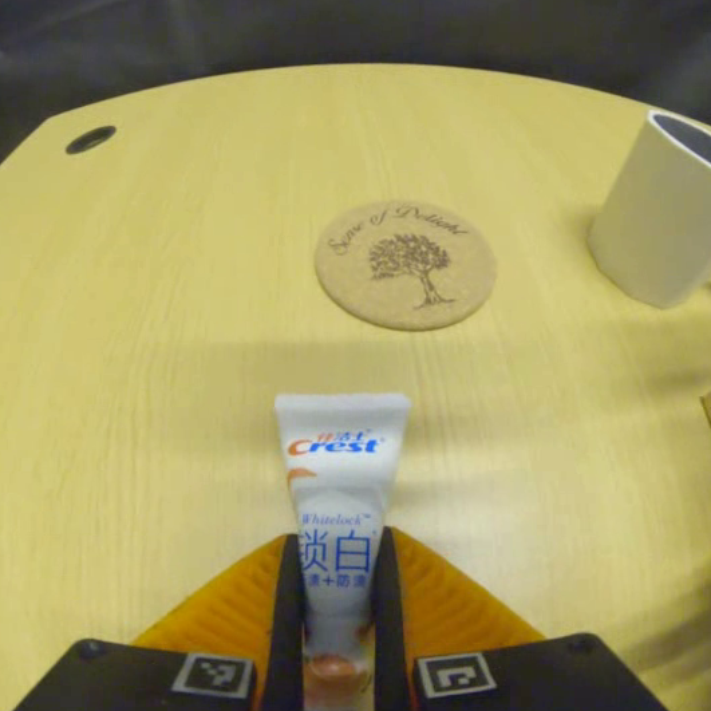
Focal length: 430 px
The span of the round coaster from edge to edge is 92 millimeters.
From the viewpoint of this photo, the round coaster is 214 millimeters away.
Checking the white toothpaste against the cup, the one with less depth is the white toothpaste.
